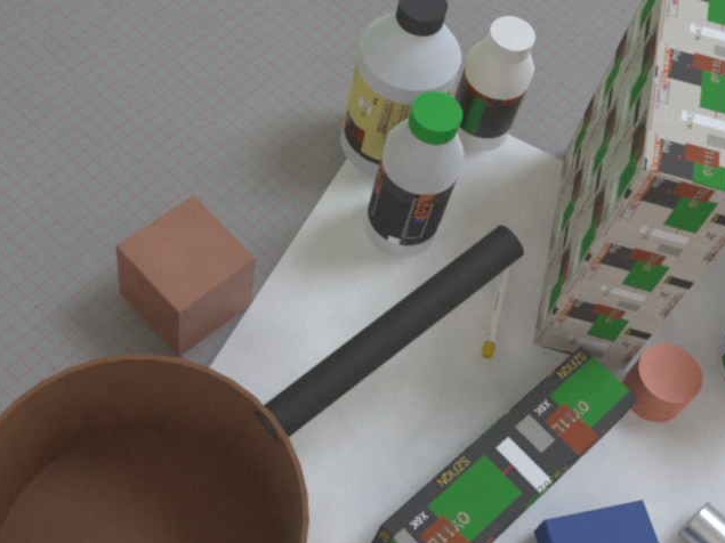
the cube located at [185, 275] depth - 643 millimeters
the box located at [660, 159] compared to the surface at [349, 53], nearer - the box located at [660, 159]
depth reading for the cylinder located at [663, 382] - 685 millimeters
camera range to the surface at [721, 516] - 653 millimeters
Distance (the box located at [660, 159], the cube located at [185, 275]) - 273 millimeters
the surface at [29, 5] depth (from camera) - 808 millimeters
